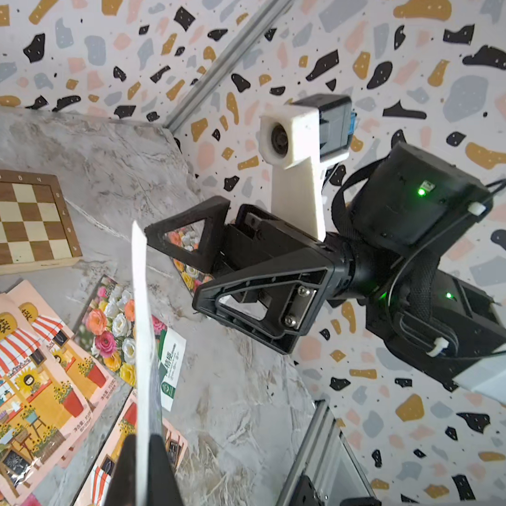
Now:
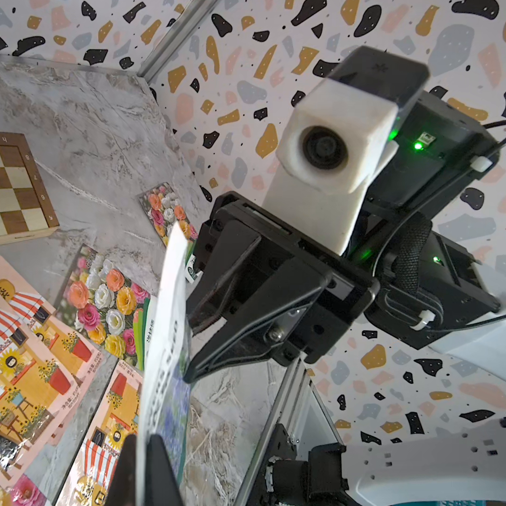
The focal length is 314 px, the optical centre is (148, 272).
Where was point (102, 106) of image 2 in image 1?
[128, 153]
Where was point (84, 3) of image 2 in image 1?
[116, 68]
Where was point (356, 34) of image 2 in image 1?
[369, 87]
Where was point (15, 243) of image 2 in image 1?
[41, 270]
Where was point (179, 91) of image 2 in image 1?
[202, 140]
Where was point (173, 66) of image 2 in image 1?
[196, 118]
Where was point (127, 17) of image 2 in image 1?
[154, 78]
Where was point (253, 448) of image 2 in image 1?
[274, 500]
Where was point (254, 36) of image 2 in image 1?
[271, 91]
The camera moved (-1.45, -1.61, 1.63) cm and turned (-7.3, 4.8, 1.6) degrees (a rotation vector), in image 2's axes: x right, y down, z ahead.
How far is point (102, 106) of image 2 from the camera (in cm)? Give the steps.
In image 1: (128, 153)
Lens distortion: small, but non-square pixels can throw off triangulation
Depth ≈ 57.8 cm
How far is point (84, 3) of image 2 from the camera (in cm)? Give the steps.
In image 1: (116, 68)
Lens distortion: small, but non-square pixels can throw off triangulation
Depth ≈ 48.7 cm
